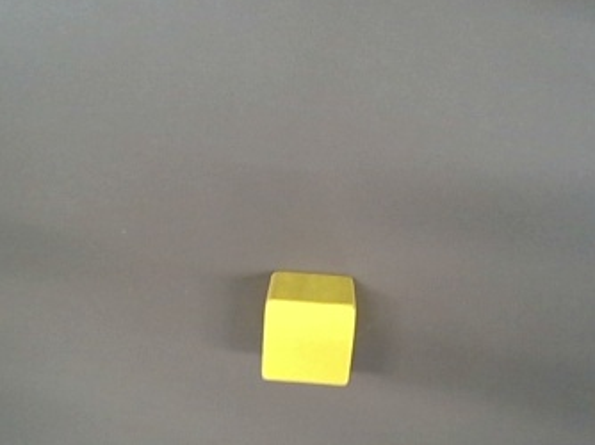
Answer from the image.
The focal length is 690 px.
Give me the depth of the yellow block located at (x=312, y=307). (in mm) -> approximately 372mm
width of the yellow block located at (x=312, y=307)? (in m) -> approximately 0.049m
